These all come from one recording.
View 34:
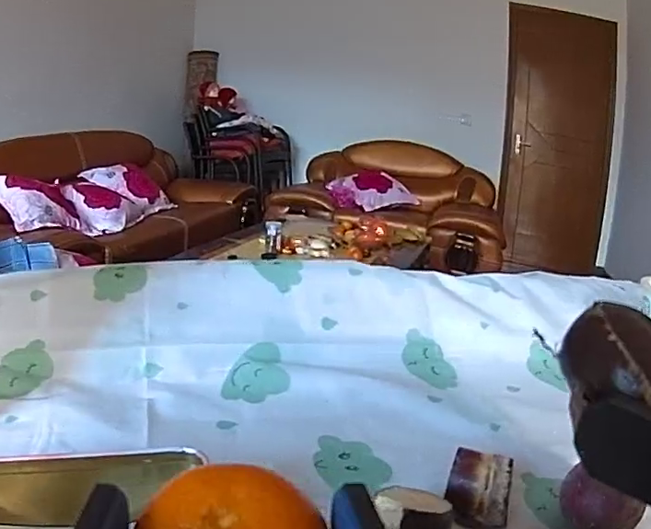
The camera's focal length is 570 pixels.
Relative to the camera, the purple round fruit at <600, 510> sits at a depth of 242 mm.
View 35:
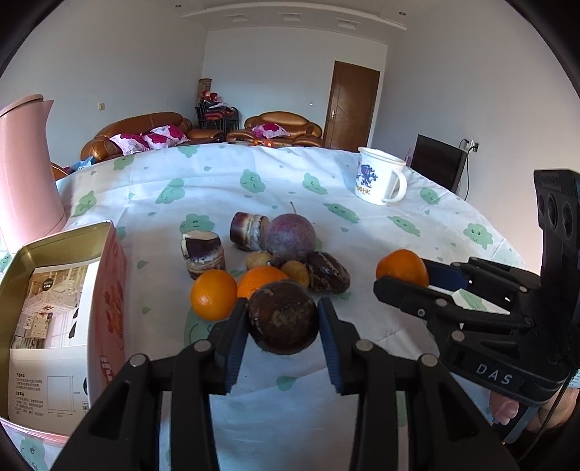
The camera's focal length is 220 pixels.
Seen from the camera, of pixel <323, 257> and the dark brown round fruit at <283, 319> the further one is pixel <323, 257>.
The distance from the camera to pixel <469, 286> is 120 mm.
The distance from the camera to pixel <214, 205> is 309 mm.
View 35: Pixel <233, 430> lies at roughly 94 mm from the camera.
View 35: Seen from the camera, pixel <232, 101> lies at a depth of 3552 mm.
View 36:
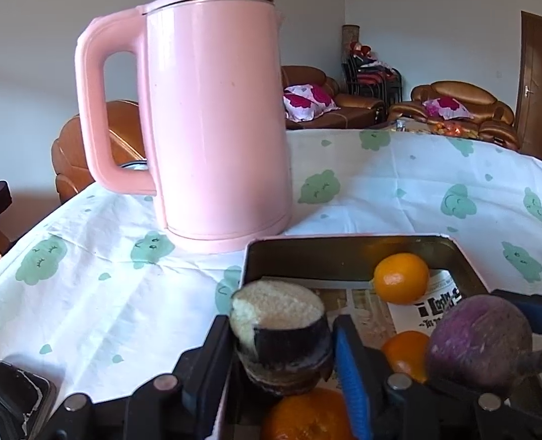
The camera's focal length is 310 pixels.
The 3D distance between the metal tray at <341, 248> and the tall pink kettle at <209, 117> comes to 142 mm.
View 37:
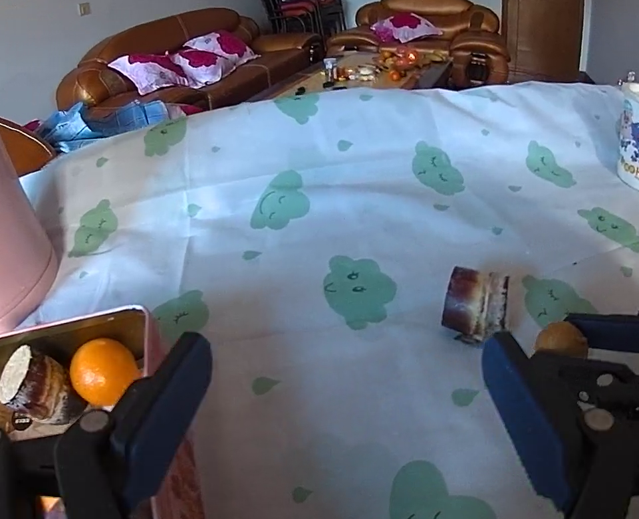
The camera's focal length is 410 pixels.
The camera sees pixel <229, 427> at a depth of 185 mm.
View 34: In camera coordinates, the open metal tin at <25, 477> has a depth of 212 mm.
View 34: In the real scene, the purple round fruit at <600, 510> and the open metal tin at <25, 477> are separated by 280 mm, point to point.
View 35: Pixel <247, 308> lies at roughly 106 mm from the camera.
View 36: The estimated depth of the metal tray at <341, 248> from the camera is 209 mm.
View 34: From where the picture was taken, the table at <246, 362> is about 411 mm away.
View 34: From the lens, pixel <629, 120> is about 3792 mm away.
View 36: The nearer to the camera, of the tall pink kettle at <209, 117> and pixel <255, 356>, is pixel <255, 356>.
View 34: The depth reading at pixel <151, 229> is 2678 mm.
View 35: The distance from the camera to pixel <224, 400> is 109 mm.
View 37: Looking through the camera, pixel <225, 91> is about 2204 mm away.
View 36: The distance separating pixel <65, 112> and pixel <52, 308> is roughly 2144 mm.
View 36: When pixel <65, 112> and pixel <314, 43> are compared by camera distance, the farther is pixel <314, 43>.
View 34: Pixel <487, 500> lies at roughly 257 mm from the camera.
